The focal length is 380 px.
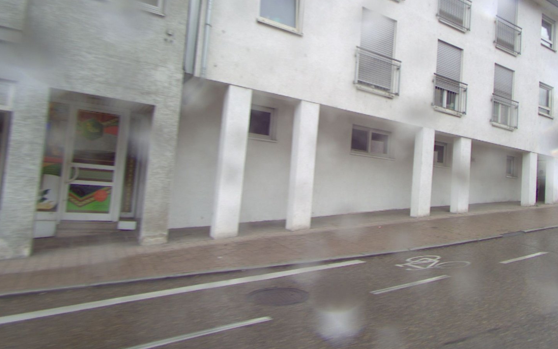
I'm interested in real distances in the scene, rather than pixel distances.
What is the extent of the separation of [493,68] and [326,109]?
22.3ft

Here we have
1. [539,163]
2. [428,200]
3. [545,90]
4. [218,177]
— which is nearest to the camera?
[218,177]

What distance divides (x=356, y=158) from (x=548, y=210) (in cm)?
696

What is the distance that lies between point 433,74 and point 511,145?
17.7ft

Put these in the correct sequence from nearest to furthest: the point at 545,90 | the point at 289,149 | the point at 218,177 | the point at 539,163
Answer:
the point at 218,177, the point at 289,149, the point at 545,90, the point at 539,163

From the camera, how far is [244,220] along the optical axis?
33.9 feet

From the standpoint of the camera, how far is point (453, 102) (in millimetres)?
12219

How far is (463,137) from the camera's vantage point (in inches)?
488

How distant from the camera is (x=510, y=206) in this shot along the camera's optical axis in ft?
42.4

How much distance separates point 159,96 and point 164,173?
4.78 ft

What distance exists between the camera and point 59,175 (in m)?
8.83

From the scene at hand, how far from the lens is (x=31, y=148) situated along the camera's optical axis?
688 centimetres

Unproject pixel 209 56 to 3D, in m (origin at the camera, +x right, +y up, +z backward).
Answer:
(-1.47, 2.42, -8.20)

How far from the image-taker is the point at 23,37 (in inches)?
266

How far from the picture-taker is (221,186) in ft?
27.5

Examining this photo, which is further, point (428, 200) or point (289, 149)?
point (428, 200)

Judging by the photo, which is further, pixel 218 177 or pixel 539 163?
pixel 539 163

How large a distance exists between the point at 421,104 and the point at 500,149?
718 cm

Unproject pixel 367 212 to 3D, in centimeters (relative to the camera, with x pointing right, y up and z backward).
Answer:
(286, -115, -1218)

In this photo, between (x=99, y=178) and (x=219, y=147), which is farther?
(x=99, y=178)

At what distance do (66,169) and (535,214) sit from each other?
1322 centimetres

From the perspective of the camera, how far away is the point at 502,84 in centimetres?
1353

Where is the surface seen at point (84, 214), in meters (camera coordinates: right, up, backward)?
(-4.34, -0.86, -9.06)
